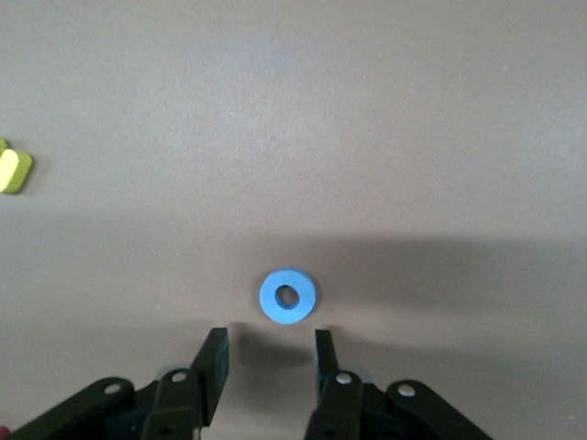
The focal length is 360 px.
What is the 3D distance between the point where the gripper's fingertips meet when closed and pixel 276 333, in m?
0.009

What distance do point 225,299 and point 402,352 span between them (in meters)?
0.087

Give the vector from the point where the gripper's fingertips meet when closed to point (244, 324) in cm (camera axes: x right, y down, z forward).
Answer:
(-1.4, -1.0, 0.6)

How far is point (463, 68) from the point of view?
0.152 metres

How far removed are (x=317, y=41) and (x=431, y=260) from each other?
4.35 inches

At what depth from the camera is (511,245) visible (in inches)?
6.17

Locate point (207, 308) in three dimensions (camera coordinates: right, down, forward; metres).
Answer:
(-0.043, 0.042, 0.171)

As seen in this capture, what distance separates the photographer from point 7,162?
165mm

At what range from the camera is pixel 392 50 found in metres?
0.154

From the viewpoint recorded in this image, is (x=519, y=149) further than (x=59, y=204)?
No

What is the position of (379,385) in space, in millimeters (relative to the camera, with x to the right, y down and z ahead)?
(40, 78, 167)

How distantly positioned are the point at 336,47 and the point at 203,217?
3.86 inches

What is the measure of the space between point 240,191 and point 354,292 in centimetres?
7.1

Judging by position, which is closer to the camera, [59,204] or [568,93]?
[568,93]

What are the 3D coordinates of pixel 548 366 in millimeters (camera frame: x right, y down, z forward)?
(115, 66, 160)

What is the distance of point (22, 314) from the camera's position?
181 mm

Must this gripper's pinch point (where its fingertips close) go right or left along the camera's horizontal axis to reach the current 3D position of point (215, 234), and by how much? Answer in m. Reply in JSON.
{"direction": "left", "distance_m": 0.027}

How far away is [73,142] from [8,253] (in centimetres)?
6.7

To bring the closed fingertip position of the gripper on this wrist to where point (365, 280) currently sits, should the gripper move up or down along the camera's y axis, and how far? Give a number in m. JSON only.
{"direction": "up", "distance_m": 0.032}

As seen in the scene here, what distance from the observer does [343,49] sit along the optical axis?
0.512 ft

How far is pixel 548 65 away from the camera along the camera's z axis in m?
0.149

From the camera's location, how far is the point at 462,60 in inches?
5.99

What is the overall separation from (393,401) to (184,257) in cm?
11.2

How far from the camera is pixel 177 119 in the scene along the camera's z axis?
165mm
